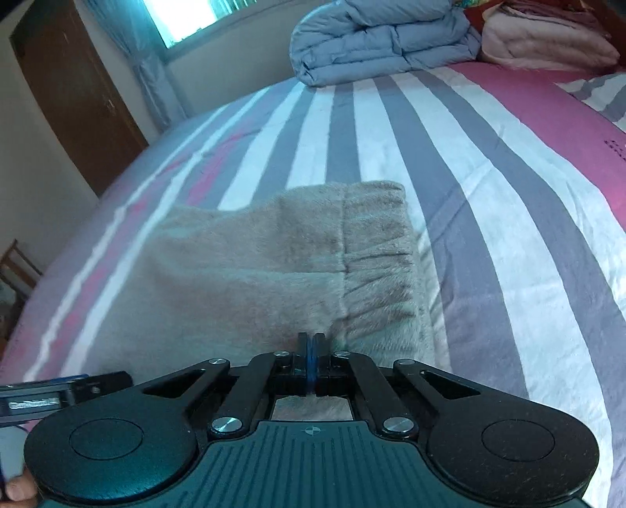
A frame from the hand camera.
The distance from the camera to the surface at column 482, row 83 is 0.424 meters.
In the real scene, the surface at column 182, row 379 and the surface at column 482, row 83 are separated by 0.658 meters, point to point.
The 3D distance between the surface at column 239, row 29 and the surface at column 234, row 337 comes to 1.721 meters.
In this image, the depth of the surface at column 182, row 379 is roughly 0.078 meters.
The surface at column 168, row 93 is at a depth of 1.309 meters.
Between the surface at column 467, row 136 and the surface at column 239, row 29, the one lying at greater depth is the surface at column 239, row 29.
